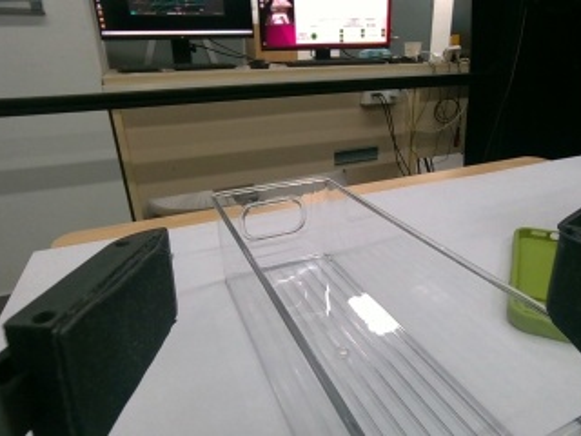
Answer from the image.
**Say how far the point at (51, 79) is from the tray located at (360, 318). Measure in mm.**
approx. 1279 mm

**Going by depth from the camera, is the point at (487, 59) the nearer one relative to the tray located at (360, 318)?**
no

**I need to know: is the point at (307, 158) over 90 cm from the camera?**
yes

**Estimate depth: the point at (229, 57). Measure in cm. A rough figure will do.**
approx. 195 cm

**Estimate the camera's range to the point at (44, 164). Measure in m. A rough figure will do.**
approx. 1.27 m

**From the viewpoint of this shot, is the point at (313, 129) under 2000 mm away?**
yes

